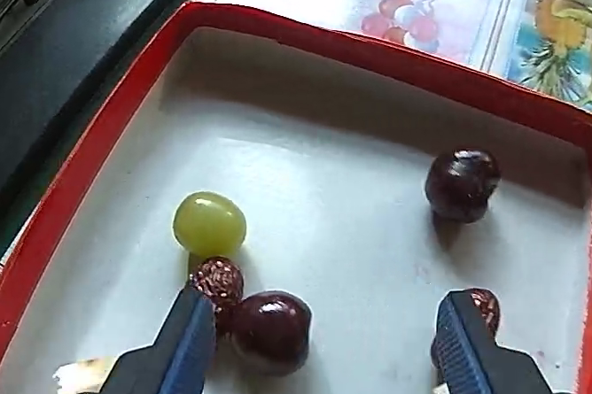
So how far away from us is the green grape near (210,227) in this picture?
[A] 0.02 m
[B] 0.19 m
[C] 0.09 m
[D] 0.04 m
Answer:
[B]
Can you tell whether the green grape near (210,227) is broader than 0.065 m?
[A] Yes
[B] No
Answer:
[B]
